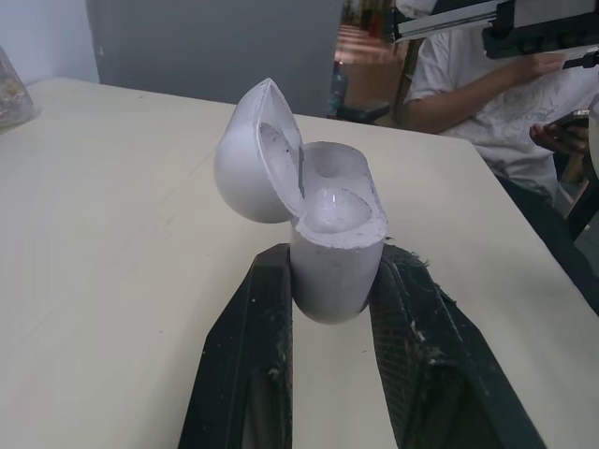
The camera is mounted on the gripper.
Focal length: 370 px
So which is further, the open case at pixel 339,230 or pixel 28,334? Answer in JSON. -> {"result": "pixel 28,334"}
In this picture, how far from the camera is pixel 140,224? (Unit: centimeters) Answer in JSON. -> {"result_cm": 32.4}
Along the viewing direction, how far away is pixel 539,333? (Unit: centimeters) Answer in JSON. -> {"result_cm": 26.8}
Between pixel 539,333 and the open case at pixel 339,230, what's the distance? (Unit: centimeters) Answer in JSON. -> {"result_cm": 27.1}
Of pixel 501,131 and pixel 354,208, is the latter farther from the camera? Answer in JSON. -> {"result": false}
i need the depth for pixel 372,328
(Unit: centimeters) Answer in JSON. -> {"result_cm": 8.1}
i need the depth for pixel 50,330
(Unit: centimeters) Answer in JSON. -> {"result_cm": 22.5}
